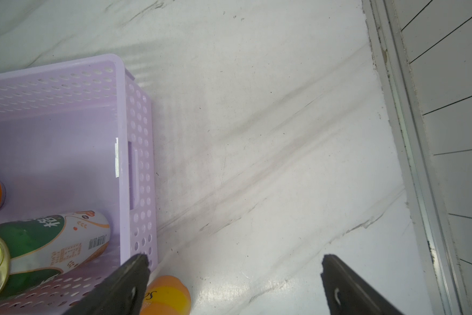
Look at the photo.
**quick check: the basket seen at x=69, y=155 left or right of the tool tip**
left

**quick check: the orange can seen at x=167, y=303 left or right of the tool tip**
left

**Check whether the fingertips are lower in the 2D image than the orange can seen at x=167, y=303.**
no

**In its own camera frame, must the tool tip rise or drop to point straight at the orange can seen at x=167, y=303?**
down

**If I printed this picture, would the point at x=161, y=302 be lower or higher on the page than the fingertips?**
lower

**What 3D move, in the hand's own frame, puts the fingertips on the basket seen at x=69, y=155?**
left 26.1 cm; down 3.0 cm; forward 19.2 cm

